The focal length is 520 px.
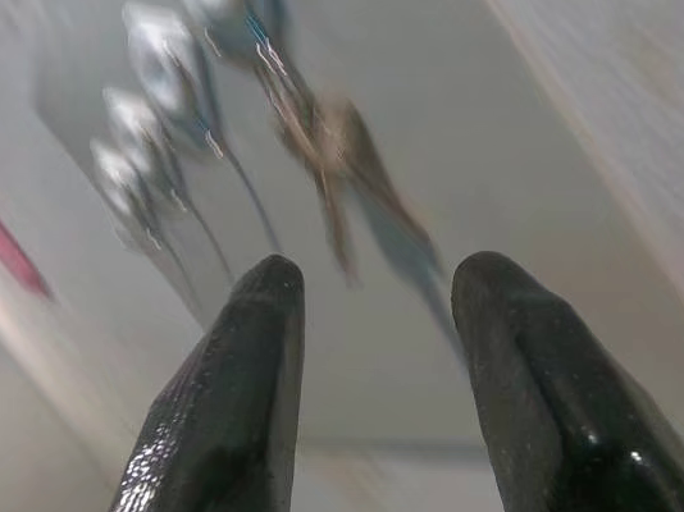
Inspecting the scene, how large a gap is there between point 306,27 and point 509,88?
61 mm

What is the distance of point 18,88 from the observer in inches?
13.90

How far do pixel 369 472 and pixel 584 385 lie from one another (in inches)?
9.53

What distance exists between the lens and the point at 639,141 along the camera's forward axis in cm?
10.5

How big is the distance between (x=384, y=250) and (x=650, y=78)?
0.085 meters

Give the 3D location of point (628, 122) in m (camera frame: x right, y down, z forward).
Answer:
(0.060, -0.028, 0.105)

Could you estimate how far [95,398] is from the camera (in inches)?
31.66

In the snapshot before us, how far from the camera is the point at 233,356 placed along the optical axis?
0.216ft

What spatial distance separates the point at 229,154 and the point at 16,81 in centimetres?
24.5

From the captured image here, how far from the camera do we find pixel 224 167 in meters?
0.213

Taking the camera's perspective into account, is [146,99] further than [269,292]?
Yes

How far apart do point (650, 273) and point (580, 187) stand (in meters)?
0.026

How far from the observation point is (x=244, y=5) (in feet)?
0.503

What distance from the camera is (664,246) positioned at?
0.112 meters

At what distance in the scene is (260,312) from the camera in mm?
73

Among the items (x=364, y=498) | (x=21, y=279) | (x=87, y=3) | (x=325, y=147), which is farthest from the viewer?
(x=21, y=279)

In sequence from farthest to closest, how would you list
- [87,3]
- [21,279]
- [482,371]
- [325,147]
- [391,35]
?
[21,279] → [87,3] → [325,147] → [391,35] → [482,371]

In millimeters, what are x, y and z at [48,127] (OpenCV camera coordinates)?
(-200, -88, 346)

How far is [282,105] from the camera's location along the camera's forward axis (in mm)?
163

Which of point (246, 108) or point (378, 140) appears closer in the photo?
point (378, 140)

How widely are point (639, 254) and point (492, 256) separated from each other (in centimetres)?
4.7

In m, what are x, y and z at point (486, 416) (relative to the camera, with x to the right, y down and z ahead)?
(0.024, 0.026, 0.084)

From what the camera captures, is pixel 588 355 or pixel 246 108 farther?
pixel 246 108
